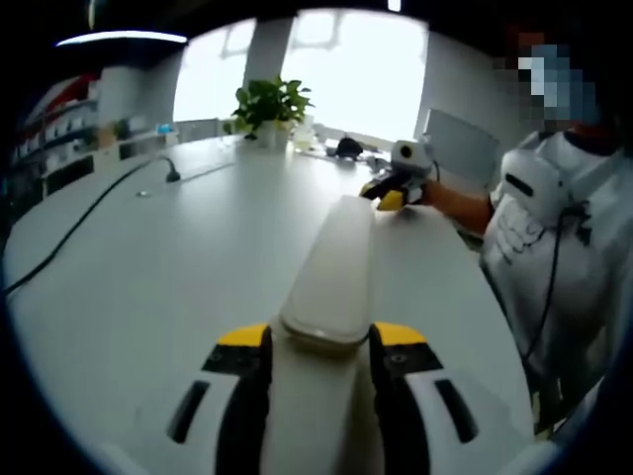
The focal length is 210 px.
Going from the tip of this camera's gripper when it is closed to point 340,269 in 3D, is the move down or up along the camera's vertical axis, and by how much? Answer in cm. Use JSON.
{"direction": "up", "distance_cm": 2.5}

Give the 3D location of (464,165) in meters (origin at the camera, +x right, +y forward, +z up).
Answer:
(1.533, 1.766, 0.756)

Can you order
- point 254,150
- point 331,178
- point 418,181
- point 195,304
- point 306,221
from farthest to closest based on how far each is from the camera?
1. point 254,150
2. point 331,178
3. point 418,181
4. point 306,221
5. point 195,304

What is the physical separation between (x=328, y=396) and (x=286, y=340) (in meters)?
0.05

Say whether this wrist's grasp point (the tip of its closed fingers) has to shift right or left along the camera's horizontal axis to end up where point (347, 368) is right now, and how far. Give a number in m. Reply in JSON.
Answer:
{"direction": "right", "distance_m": 0.019}

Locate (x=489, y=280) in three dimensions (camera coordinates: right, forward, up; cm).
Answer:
(27.0, 25.0, -7.2)

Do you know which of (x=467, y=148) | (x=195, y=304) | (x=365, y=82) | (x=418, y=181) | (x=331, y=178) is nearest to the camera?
(x=195, y=304)

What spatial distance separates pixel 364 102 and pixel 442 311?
2.48 m

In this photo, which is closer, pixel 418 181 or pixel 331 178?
pixel 418 181

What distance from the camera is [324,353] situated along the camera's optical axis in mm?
121

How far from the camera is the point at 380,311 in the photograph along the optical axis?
0.16m

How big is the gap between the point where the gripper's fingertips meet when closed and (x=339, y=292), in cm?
2.1

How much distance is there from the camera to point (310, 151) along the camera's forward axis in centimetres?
87.4

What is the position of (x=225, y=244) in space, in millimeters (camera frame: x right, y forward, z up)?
(-104, 204, -10)

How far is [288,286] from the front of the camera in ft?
0.56

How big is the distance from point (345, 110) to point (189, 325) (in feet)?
8.39

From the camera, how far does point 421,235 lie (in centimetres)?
30.8

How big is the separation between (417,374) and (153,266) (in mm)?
220

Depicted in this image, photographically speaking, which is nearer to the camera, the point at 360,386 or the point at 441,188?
the point at 360,386

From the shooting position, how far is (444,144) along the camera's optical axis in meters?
1.75

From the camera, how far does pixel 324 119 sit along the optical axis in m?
2.24

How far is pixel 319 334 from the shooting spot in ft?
0.35

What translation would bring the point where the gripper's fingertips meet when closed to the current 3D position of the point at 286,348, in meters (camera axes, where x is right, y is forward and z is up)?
(-0.021, -0.005, -0.023)

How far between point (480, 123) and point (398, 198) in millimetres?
2494

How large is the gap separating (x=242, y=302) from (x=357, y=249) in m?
0.10

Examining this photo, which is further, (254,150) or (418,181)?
(254,150)

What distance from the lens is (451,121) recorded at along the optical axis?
5.287 feet
